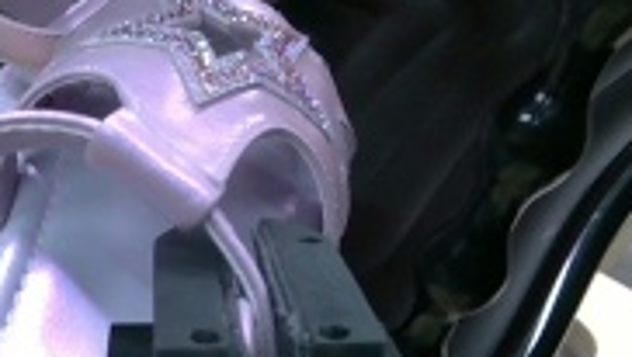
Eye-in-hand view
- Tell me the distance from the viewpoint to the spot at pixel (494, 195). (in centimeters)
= 13.8
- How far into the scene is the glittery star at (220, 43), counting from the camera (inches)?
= 5.4
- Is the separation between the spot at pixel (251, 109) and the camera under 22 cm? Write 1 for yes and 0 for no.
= 1
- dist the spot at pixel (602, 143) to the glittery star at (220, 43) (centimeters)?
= 15.5
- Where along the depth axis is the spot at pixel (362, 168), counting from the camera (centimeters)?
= 24.9
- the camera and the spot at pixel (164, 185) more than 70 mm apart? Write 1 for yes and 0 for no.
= 1
